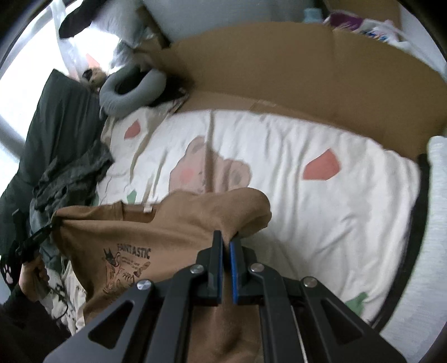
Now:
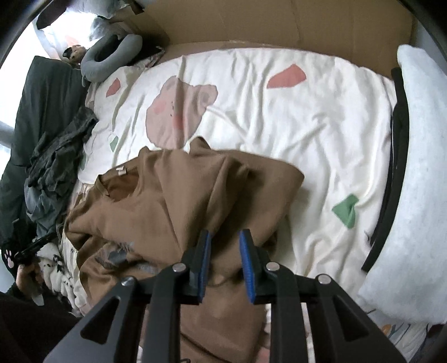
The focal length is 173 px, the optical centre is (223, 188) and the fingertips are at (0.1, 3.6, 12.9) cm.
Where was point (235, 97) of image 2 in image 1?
[270, 184]
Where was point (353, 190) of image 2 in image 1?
[364, 289]
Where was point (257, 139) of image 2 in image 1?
[289, 240]
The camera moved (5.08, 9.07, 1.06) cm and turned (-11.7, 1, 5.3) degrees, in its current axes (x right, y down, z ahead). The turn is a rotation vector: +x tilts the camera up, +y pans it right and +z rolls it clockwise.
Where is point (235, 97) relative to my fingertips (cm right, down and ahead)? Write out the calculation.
In image 1: (270, 184)
Lens distortion: too large to triangulate
Depth ≈ 27.4 cm
Right of the camera ≈ 2.1 cm
Down from the camera ≈ -16.3 cm
From the fingertips = (right, down, depth) − fingertips = (2.1, -16.3, 27.4) − (0.1, 3.6, 12.9) = (2.0, -19.9, 14.5) cm
Between the fingers? no
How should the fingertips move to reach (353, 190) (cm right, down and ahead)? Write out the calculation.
In image 1: (364, 289)
Lens distortion: too large to triangulate
Depth ≈ 17.4 cm
Right of the camera ≈ 16.5 cm
Down from the camera ≈ 0.3 cm
From the fingertips = (right, down, depth) − fingertips = (16.5, 0.3, 17.4) − (0.1, 3.6, 12.9) = (16.4, -3.3, 4.5) cm
Between the fingers? no
